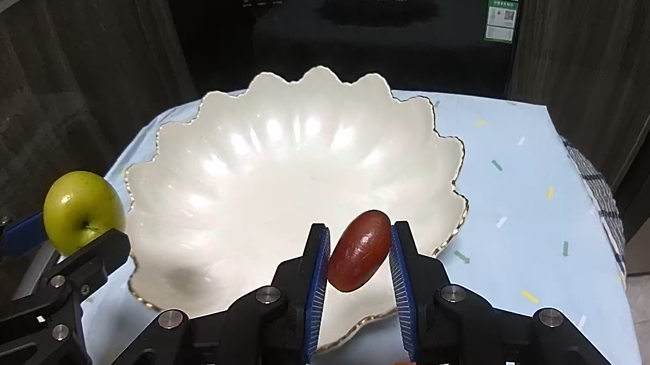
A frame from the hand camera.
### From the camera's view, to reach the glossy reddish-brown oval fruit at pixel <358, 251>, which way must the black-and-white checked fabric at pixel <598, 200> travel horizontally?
left

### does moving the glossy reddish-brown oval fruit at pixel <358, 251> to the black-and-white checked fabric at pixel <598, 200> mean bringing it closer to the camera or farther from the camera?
farther

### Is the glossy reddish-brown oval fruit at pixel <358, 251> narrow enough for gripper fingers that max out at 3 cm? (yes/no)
yes

